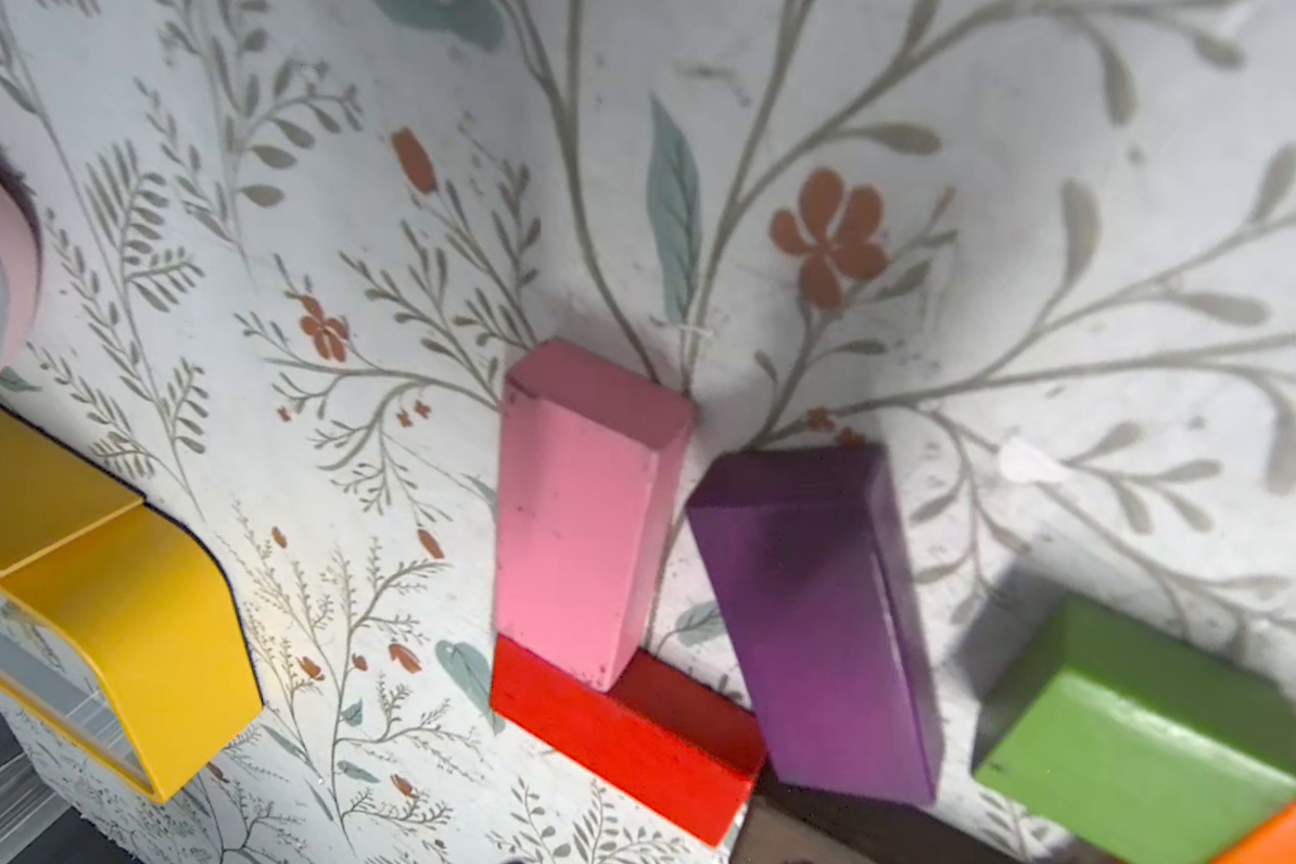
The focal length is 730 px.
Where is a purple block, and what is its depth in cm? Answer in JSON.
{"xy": [795, 516], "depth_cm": 10.4}
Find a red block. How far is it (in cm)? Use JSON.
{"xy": [657, 733], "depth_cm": 14.9}
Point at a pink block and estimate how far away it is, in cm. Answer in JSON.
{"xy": [592, 426], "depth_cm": 11.2}
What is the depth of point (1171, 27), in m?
0.072
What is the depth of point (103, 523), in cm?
22.1
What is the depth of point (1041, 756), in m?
0.107
